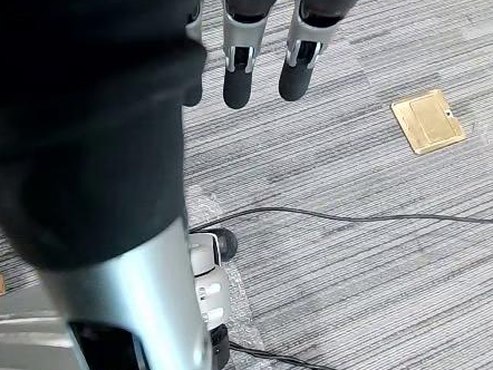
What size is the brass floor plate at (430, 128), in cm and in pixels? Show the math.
True size ~ 12.1 cm
Endpoints: (419, 96), (438, 148)
Size in the image = sqrt((438 - 419)**2 + (148 - 96)**2) = 55 px
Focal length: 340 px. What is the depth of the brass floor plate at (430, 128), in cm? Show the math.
Distance = focal length * true size / size in the image = 340 * 12.1 / 55 = 74.8 cm
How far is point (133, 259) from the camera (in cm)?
9.8
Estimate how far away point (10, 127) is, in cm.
7.0
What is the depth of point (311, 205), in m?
0.674
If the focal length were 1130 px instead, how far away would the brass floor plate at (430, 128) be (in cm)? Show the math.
Distance = focal length * true size / size in the image = 1130 * 12.1 / 55 = 248.6 cm
